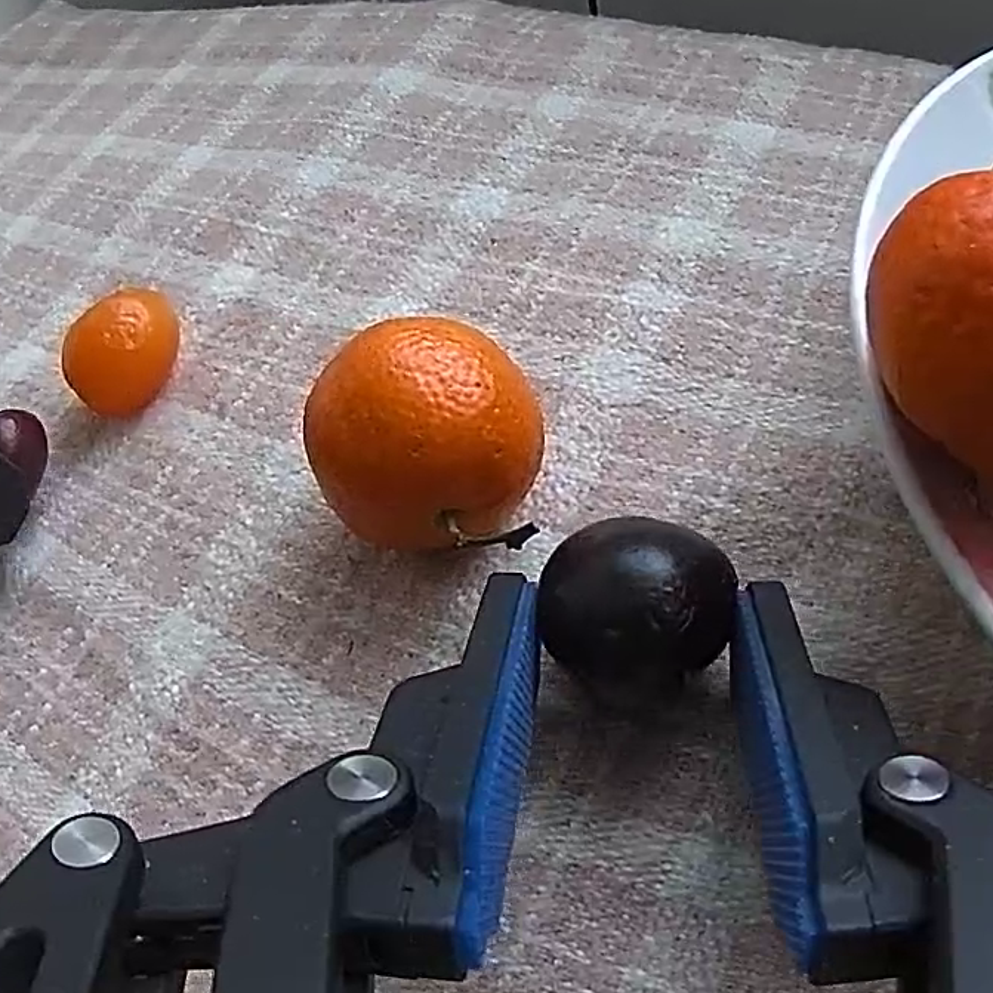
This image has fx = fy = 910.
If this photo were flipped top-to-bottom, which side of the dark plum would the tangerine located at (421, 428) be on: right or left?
left
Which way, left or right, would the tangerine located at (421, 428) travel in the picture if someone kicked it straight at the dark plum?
right
